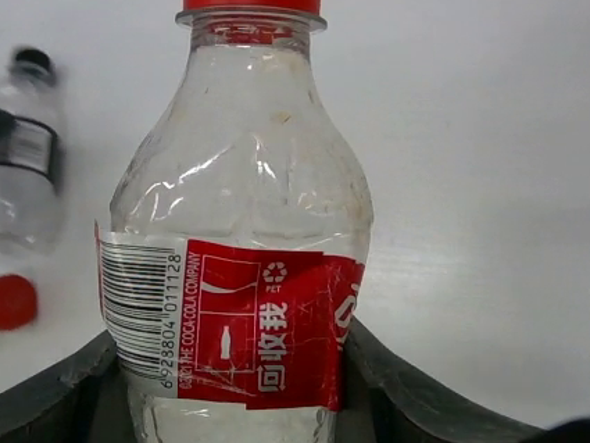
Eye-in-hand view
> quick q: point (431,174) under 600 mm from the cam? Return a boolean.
True
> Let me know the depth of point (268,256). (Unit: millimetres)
101 mm
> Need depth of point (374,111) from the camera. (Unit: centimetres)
28.9 cm
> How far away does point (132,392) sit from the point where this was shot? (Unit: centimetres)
10.6 cm
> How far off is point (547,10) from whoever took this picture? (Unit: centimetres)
26.2 cm
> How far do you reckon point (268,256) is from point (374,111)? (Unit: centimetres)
20.3 cm
